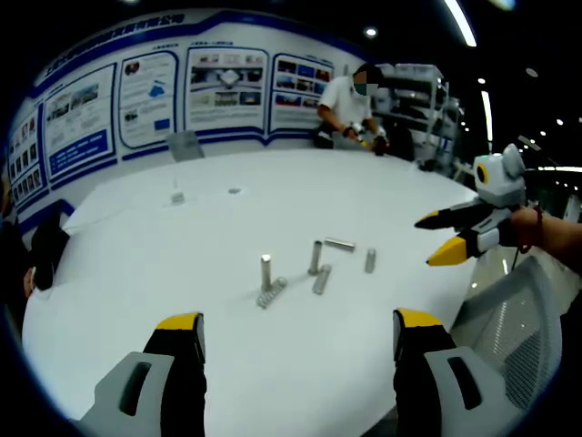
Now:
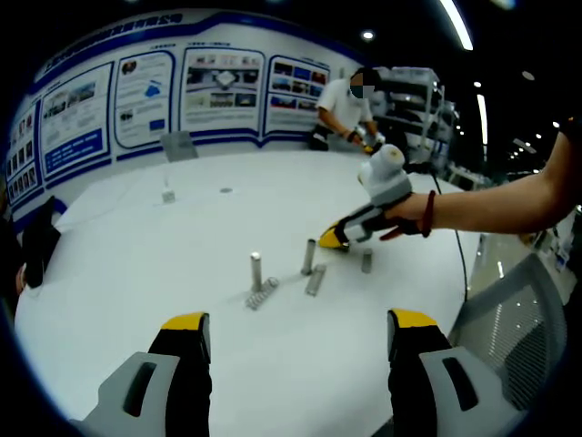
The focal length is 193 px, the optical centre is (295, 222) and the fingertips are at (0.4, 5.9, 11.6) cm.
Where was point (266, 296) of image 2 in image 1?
[275, 296]
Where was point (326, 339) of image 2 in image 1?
[331, 336]
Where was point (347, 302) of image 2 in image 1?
[352, 301]
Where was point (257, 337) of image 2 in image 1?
[267, 334]
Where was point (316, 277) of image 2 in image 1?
[323, 276]
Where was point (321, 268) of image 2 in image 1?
[327, 268]
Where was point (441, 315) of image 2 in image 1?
[443, 313]
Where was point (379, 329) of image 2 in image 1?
[385, 328]
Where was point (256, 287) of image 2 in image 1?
[266, 287]
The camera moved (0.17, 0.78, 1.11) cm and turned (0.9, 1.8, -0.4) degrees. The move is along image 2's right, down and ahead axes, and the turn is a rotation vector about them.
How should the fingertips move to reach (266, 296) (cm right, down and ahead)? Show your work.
In image 1: (275, 296)
Lens distortion: small
Without the rotation = (275, 296) rotated by (-0.9, -1.8, 0.4) degrees = (268, 300)
Disparity in y = 300 − 296 = 4 px, too small to triangulate
Depth by eye ≈ 23.5 cm
Right of the camera ≈ -3.7 cm
Down from the camera ≈ 9.6 cm
From the fingertips = (right, down, depth) − fingertips = (-3.7, 9.6, 23.5) − (0.4, 5.9, 11.6) = (-4.1, 3.7, 11.9) cm
Between the fingers? no
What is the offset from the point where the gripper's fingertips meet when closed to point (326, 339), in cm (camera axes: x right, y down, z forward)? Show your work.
In image 1: (331, 336)
Lens distortion: too large to triangulate
Depth by eye ≈ 18.8 cm
Right of the camera ≈ 3.5 cm
Down from the camera ≈ 13.1 cm
From the fingertips = (right, down, depth) − fingertips = (3.5, 13.1, 18.8) − (0.4, 5.9, 11.6) = (3.1, 7.2, 7.2) cm
Between the fingers? no
